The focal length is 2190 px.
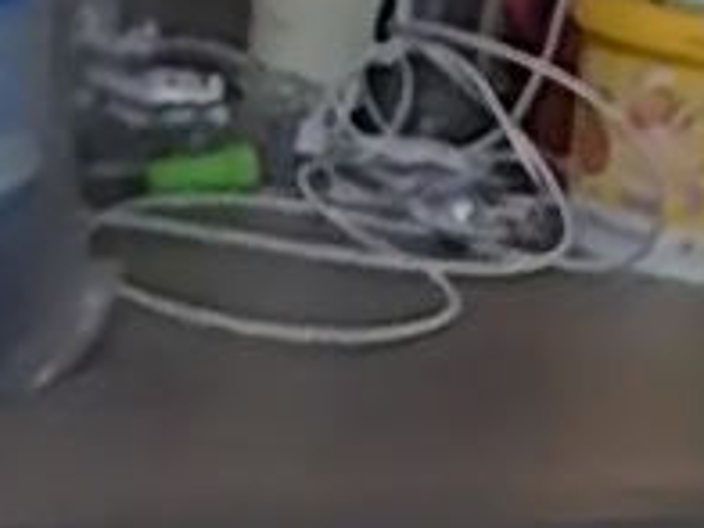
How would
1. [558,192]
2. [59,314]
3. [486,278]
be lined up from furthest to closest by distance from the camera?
[558,192] → [486,278] → [59,314]

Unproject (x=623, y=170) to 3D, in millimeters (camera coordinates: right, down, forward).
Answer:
(132, -45, 1063)

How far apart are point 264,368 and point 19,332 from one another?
10.7 cm

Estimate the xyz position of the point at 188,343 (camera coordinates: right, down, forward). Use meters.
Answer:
(-0.065, 0.031, 0.868)

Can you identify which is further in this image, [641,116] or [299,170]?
[299,170]

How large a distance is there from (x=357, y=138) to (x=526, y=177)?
9.3 cm

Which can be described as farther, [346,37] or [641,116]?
[346,37]

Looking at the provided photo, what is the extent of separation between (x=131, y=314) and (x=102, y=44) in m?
0.359

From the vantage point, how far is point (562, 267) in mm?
1023

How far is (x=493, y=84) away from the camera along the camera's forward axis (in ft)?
4.008

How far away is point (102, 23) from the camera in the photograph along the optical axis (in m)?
1.160

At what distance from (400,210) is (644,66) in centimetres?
13.8

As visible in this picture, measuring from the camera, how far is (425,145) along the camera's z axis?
1233 millimetres

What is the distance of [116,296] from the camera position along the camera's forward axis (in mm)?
849

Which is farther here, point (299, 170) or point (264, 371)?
point (299, 170)

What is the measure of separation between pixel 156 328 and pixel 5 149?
117mm

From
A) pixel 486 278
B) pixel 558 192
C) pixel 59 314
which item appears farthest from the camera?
pixel 558 192

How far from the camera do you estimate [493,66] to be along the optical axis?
3.987 feet

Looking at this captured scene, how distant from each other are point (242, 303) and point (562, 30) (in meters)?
0.333

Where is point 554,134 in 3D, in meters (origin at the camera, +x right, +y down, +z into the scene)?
(0.109, -0.069, 1.174)

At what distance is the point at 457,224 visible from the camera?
107.9 cm

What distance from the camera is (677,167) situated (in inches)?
41.04

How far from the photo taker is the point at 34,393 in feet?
2.650
